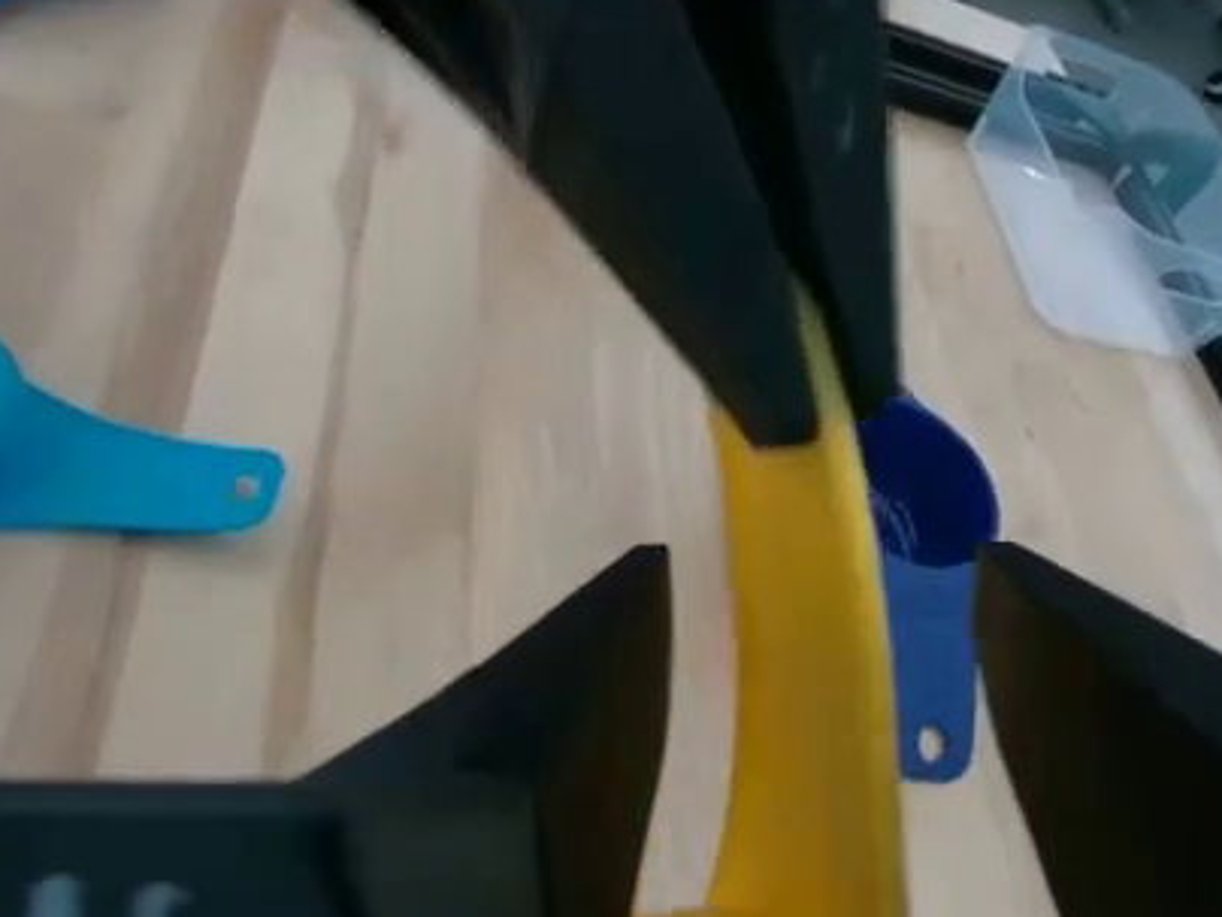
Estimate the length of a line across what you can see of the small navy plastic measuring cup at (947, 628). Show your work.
Physical size: about 12.4 cm
Edges: (920, 407), (965, 770)
Size in pixels = sqrt((965 - 920)^2 + (770 - 407)^2) = 366 px
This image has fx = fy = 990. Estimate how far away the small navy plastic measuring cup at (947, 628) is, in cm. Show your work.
Depth = focal length * physical size / size in pixels = 990 * 12.4 / 366 = 33.5 cm
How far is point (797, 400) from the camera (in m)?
0.084
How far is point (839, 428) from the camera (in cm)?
8.9
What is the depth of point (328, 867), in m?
0.036
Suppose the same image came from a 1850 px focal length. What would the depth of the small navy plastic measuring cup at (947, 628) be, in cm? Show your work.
Depth = focal length * physical size / size in pixels = 1850 * 12.4 / 366 = 62.7 cm
